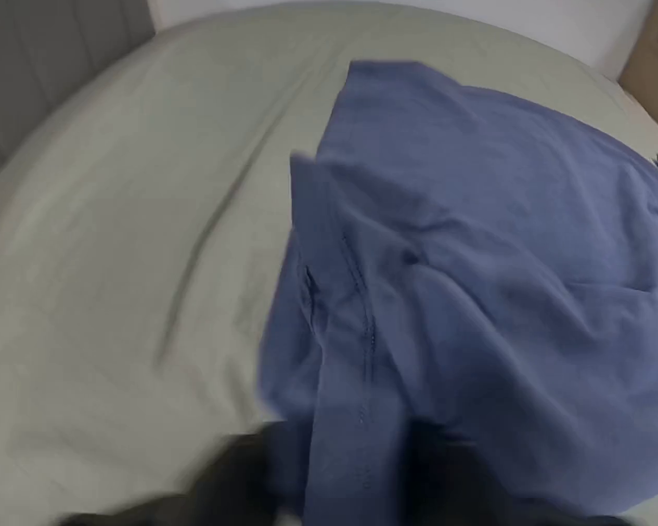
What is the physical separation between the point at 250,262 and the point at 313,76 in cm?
21.8

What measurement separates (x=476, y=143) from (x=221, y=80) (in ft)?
0.853

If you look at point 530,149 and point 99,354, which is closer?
point 99,354

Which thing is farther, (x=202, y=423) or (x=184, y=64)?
(x=184, y=64)

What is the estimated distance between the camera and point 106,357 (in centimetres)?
11.8

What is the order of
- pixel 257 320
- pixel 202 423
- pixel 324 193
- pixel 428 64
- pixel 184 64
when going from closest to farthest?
pixel 202 423
pixel 257 320
pixel 324 193
pixel 428 64
pixel 184 64

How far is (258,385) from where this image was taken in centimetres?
11.5

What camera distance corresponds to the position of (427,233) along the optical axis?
0.178 meters

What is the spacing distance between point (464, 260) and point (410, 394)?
0.084 meters

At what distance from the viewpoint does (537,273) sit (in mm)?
157

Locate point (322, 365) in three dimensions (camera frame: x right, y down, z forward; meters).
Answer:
(-0.004, 0.048, 0.135)

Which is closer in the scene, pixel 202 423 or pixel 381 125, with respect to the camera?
pixel 202 423

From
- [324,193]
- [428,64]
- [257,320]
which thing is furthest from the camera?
[428,64]

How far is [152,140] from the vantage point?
8.55 inches

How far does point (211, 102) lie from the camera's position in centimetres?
24.2

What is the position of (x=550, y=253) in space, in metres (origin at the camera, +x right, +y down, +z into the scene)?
(0.154, -0.011, 0.170)

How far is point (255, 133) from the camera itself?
0.203 m

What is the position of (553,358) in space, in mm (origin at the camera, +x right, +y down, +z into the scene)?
(133, 53, 135)

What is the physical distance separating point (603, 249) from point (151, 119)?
0.411 m

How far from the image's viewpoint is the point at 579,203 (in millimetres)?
195

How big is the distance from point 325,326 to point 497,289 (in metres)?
0.102

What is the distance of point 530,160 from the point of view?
0.186m

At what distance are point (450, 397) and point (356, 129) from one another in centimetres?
18.3
